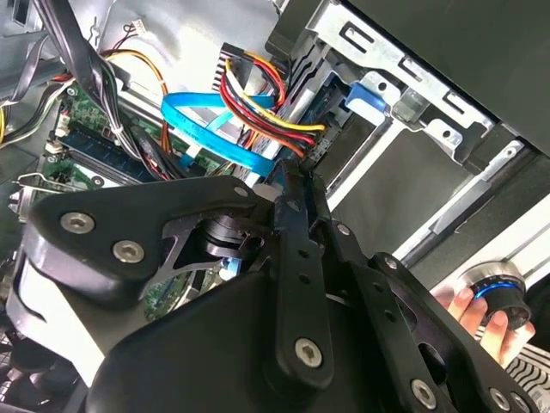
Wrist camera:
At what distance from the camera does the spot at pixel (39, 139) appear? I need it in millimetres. 310 mm
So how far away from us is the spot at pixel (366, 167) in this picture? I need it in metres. 0.156 m
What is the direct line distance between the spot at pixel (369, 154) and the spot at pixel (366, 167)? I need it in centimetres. 0.6 cm
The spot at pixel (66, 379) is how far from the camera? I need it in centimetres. 31.3 cm
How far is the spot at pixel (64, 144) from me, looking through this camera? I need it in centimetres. 27.0 cm
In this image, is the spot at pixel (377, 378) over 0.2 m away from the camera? no
